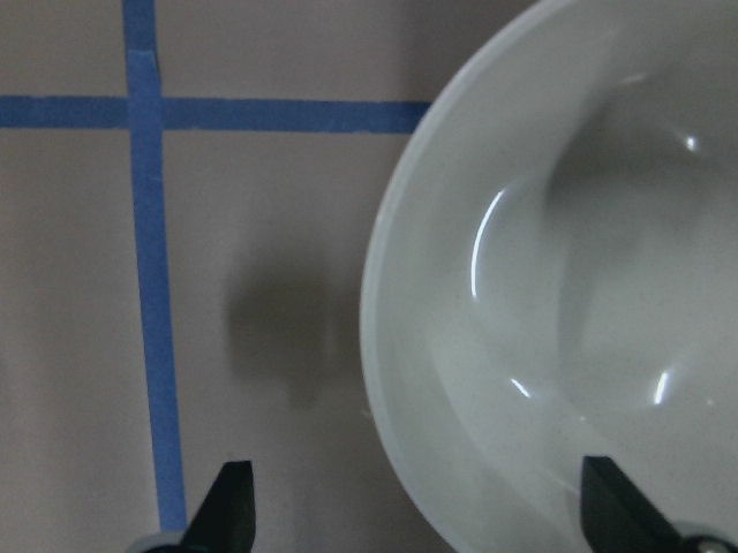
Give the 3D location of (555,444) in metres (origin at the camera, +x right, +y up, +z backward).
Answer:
(0.062, -0.056, -0.180)

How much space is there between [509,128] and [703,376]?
11.8 cm

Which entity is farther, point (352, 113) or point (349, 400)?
point (349, 400)

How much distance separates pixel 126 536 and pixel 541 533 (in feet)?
0.492

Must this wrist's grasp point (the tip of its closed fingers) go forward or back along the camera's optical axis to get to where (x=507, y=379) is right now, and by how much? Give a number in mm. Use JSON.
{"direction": "forward", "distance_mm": 21}

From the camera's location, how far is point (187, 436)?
192 millimetres

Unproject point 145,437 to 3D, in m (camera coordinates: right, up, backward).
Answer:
(-0.081, -0.057, -0.191)

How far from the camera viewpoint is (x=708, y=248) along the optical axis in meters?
0.181

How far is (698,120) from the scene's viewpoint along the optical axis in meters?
0.165

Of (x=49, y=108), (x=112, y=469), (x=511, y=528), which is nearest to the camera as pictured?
(x=511, y=528)

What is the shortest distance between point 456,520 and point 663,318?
4.36 inches

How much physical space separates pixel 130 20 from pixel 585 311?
17.6 cm

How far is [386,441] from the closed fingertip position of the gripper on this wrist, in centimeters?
4.4

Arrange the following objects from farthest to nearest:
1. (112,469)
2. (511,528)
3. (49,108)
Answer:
(112,469), (49,108), (511,528)

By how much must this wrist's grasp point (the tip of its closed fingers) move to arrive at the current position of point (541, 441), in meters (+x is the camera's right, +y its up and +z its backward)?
(0.044, 0.003, -0.017)

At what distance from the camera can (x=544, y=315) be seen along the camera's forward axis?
0.188m

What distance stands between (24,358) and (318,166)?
0.121 m

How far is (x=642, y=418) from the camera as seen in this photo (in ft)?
0.637

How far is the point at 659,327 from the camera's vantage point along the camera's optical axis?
18.9 centimetres

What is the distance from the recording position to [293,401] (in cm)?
19.1

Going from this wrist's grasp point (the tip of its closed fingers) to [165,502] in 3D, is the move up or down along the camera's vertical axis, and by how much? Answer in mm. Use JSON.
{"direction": "down", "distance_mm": 25}

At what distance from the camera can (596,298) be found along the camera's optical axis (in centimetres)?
18.7

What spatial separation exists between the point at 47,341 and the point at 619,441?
0.205m

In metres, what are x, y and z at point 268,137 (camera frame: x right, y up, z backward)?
(-0.034, 0.046, -0.173)

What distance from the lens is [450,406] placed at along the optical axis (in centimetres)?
16.2

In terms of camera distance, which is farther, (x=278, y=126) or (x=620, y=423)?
(x=620, y=423)

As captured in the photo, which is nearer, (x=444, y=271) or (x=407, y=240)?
(x=407, y=240)
